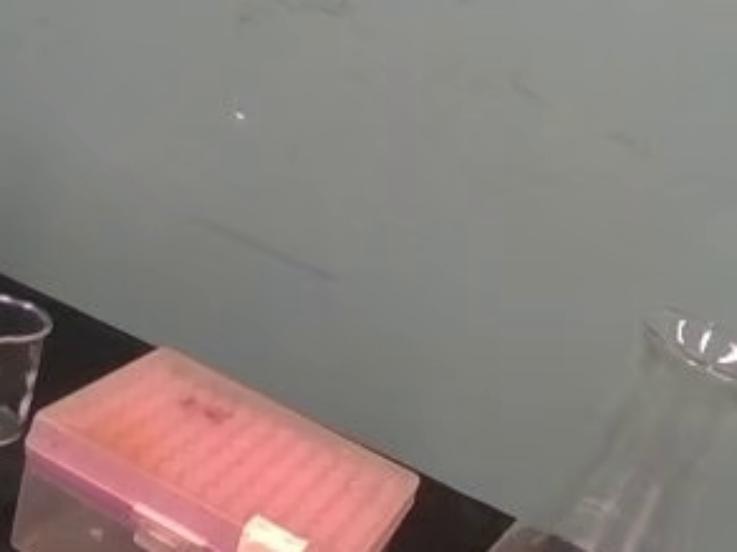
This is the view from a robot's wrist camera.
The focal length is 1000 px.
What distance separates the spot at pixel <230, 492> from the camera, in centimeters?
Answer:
31.8
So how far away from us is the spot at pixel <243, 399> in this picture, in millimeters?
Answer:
374
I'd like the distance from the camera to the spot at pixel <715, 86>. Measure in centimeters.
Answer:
63.8
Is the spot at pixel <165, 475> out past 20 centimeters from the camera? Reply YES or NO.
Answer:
YES
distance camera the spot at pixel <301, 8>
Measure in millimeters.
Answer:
711
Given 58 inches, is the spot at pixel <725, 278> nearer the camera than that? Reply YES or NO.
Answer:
YES
